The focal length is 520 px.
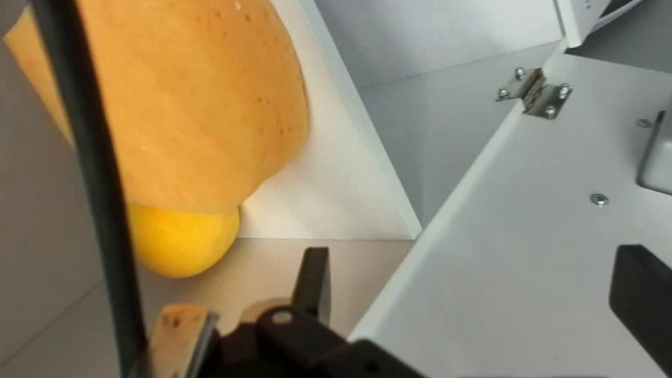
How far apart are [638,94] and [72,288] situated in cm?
43.9

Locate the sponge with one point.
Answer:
[196,89]

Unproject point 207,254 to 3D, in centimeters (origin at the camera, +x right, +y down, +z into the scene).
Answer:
(-7.9, 4.0, 32.7)

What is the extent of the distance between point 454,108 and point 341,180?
0.168 metres

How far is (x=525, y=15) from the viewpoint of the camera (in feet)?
1.346

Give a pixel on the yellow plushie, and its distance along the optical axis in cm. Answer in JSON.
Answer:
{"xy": [186, 239], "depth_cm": 31.6}

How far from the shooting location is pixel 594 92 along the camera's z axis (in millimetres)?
369

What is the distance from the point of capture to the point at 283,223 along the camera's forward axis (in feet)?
1.089

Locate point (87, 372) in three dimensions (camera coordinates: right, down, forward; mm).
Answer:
(-155, 116, 339)

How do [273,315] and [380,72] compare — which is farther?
[380,72]

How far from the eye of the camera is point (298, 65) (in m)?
0.240

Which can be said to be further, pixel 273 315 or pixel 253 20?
pixel 253 20

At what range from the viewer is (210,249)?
1.072ft

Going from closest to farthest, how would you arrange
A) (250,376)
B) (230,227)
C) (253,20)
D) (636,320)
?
(250,376) → (636,320) → (253,20) → (230,227)

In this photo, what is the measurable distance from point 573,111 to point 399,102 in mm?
155

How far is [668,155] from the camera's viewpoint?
0.987 ft

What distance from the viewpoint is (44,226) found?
0.397 meters

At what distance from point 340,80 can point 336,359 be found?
160 millimetres

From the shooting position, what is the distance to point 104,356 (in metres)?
0.345
